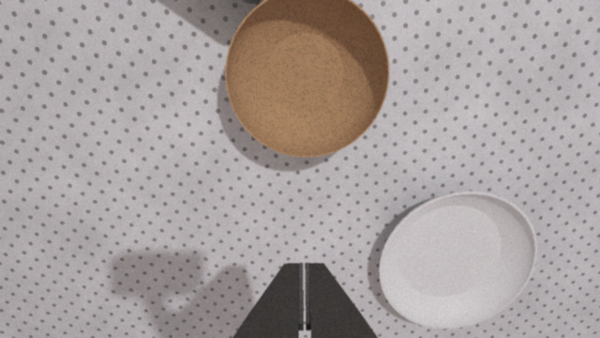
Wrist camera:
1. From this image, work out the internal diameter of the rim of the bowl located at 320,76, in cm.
10.2 cm.
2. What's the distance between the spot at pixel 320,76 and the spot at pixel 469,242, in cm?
19.4 cm.
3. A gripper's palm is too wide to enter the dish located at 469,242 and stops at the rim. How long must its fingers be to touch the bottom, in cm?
1.8 cm.
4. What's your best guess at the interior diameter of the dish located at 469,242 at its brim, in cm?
12.8 cm.
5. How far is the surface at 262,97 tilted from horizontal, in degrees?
34 degrees.
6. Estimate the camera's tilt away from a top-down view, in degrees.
19 degrees.
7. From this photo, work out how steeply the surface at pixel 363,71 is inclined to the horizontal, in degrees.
42 degrees.
